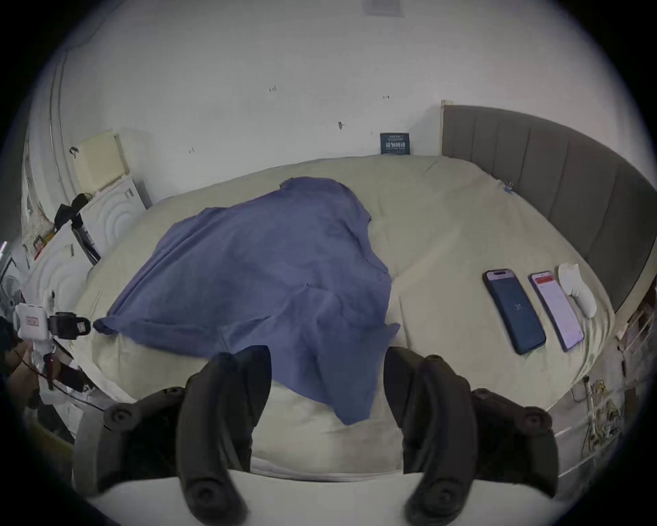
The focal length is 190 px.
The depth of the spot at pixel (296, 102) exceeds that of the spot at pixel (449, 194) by 37.1 centimeters.
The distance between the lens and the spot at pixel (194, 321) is 24.4 centimeters.
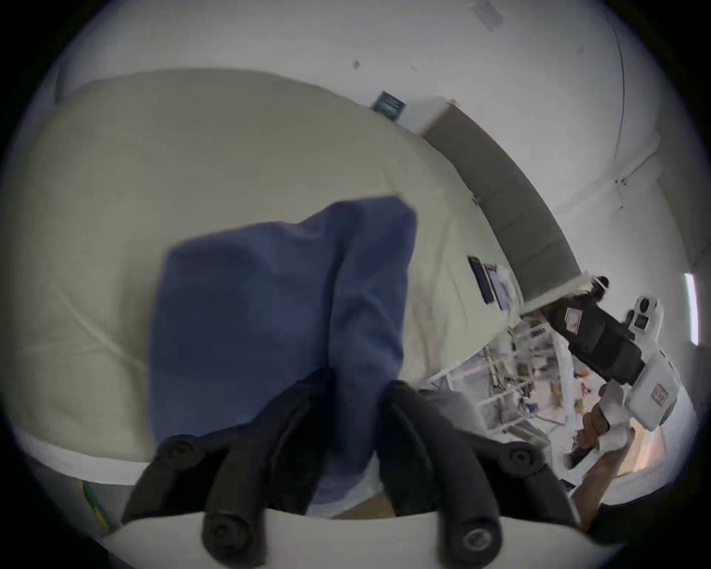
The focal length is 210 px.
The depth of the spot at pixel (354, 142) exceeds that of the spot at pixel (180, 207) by 29.5 centimeters.
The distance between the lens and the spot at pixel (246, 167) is 25.1 centimeters.
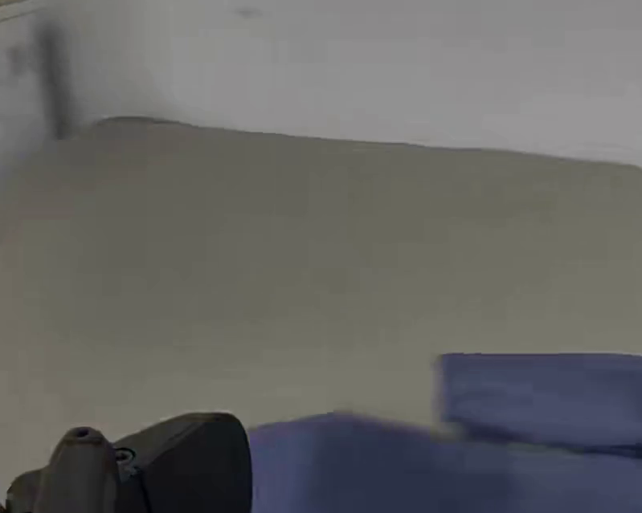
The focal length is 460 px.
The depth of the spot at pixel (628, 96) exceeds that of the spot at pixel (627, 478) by 53.8 centimeters.
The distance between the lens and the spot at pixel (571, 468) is 31.1 centimeters.
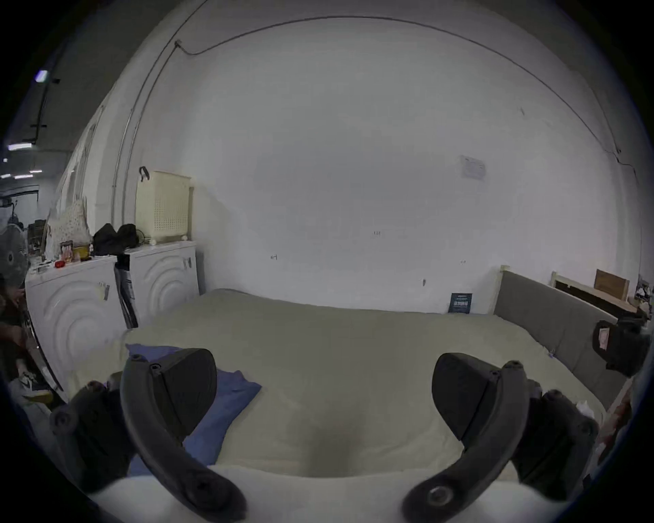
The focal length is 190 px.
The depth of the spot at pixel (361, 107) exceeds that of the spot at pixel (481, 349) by 36.0 centimeters.
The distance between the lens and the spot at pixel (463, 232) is 103.3 centimeters.
